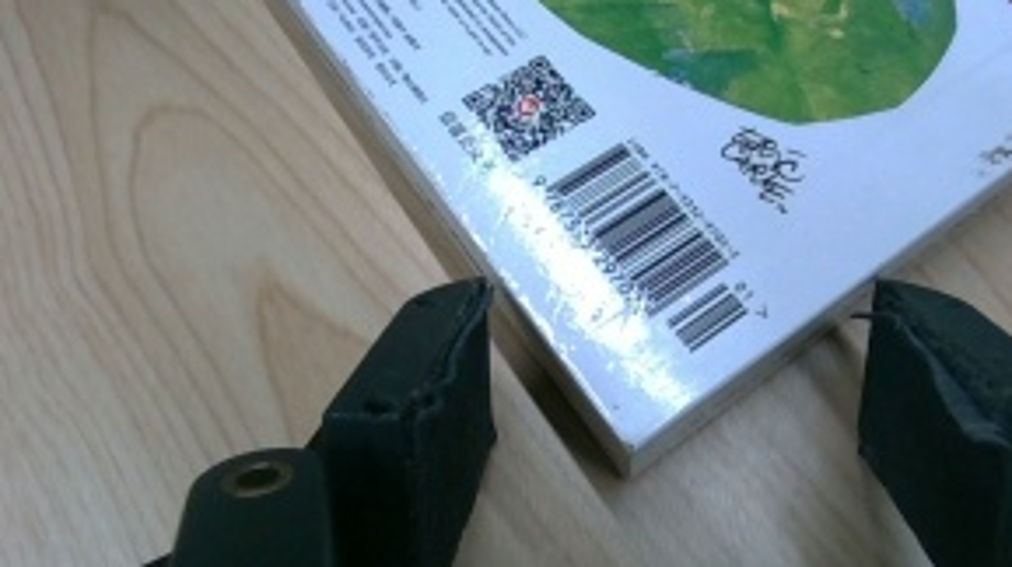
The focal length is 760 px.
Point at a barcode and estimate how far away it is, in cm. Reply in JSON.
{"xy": [625, 215], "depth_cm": 9.2}
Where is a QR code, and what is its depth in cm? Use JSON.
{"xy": [527, 106], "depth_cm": 9.9}
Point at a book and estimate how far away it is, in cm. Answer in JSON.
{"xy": [691, 78], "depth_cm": 9.9}
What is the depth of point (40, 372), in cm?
11.2
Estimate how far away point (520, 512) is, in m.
0.103
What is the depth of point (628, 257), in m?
0.089
